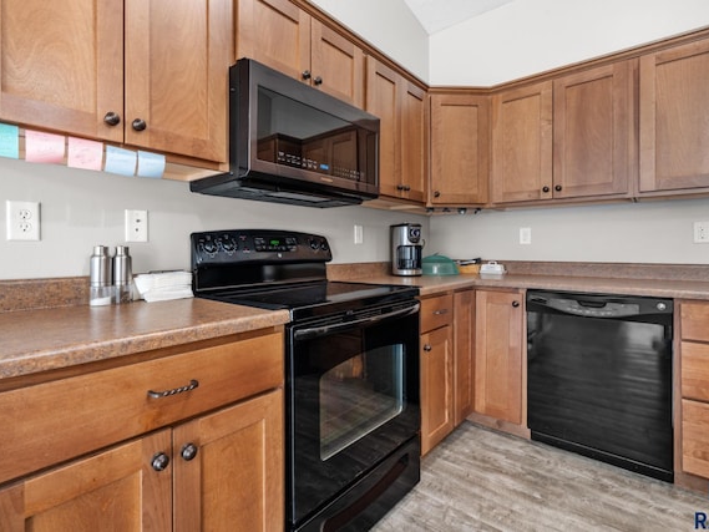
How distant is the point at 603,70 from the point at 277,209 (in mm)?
1996

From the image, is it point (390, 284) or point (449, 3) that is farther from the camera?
point (449, 3)

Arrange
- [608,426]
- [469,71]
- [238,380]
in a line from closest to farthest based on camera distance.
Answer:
[238,380]
[608,426]
[469,71]

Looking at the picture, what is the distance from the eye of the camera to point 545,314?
2.00m

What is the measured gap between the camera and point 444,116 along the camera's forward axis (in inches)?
97.1

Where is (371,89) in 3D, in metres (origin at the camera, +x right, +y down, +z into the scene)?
(0.09, -0.94, 1.97)

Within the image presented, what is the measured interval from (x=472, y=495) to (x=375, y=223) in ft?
5.31

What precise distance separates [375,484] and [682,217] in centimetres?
222

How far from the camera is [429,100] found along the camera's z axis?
2.46m

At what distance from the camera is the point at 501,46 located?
263cm

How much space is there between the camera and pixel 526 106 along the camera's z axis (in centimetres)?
235

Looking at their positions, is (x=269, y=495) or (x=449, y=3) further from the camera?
(x=449, y=3)

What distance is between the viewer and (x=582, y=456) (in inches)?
76.3

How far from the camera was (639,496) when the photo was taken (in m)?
1.65

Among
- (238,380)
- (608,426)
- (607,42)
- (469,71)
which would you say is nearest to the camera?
(238,380)

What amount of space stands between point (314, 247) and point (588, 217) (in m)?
1.80

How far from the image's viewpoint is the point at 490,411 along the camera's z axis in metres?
2.22

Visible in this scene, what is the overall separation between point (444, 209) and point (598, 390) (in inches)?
57.6

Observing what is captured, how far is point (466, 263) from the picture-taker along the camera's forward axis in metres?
2.75

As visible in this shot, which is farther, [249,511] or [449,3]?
[449,3]

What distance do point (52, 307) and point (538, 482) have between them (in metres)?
2.11

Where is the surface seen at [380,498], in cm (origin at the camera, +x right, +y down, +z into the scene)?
(10, 94, 149)

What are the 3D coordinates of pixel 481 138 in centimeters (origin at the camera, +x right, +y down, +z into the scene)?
(85, -85, 249)
